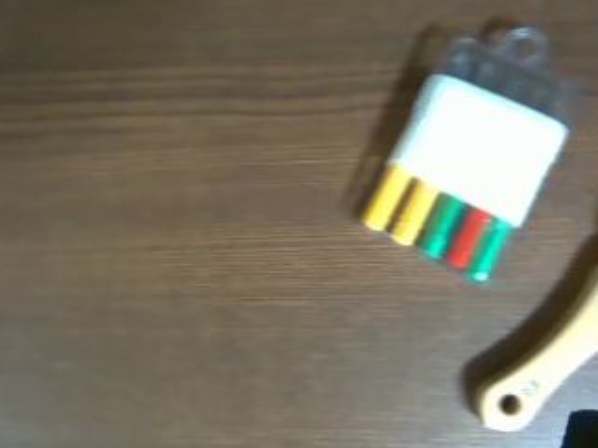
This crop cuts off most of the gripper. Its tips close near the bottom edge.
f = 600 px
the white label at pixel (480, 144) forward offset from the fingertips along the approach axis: 21.5 cm.
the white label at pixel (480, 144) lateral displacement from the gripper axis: Right 10.6 cm.
